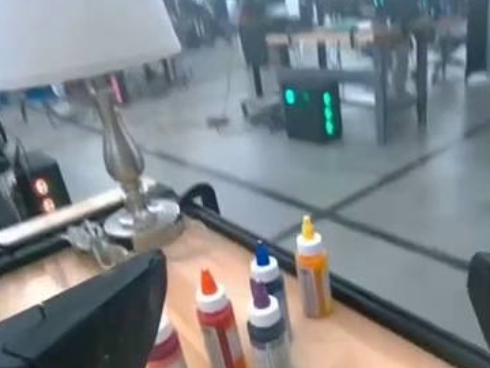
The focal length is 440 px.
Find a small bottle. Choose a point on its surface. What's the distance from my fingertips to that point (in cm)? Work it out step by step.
Where the fingertips would meet: at (320, 279), depth ≈ 10.9 cm
Small bottle: at (217, 319), depth ≈ 40.9 cm
Ahead = object depth - fingertip depth = 40.9 - 10.9 = 30.0 cm
Right of the fingertips ≈ -6.6 cm
Down from the fingertips ≈ 8.8 cm
Distance = √(ahead² + right² + down²) = √(30.0² + (-6.6)² + 8.8²) = 32.0 cm
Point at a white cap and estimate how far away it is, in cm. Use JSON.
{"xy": [266, 316], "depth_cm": 37.7}
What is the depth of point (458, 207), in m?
2.60
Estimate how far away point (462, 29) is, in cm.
438.1
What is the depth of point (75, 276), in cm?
66.0
